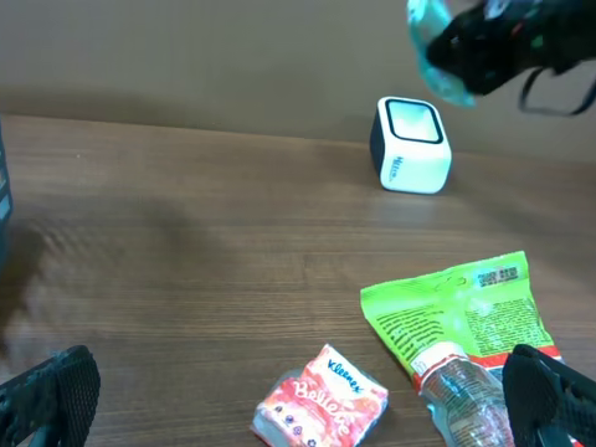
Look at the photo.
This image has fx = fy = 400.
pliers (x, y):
Pliers not visible
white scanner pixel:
(415, 147)
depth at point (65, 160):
18.8 in
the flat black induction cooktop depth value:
No flat black induction cooktop visible
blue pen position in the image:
Not visible
